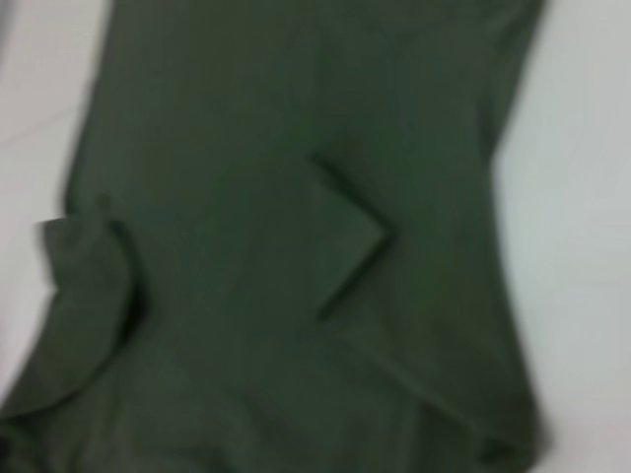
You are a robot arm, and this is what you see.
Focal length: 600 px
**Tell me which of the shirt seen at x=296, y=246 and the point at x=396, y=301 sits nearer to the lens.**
point at x=396, y=301

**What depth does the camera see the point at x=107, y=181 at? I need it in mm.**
601

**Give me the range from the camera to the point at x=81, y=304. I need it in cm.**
56.1

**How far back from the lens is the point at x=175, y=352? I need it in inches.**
17.9

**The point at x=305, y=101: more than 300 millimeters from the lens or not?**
yes

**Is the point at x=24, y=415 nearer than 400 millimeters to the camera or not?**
no

